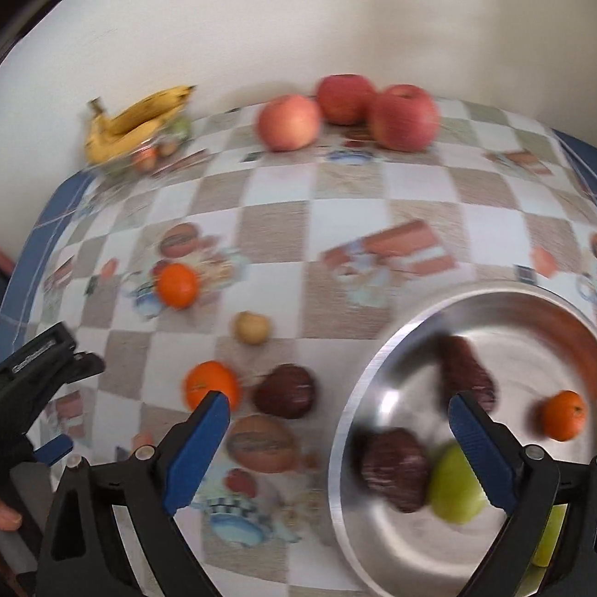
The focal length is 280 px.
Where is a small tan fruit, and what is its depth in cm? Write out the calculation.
Pixel: (251, 327)
Endpoints: (247, 345), (256, 313)
Apparent span = √((256 − 247)² + (345 − 313)²) = 33 px
True span ≈ 2.3 cm
Distance = focal length × true span / apparent span = 280 × 2.3 / 33 = 19.5 cm
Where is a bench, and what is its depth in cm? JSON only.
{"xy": [348, 193], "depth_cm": 24.3}
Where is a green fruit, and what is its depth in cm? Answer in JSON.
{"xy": [453, 487], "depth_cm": 12.7}
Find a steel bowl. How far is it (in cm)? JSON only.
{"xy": [362, 381], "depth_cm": 15.5}
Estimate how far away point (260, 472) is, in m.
0.167
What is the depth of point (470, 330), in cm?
18.5
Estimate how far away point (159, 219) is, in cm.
26.3
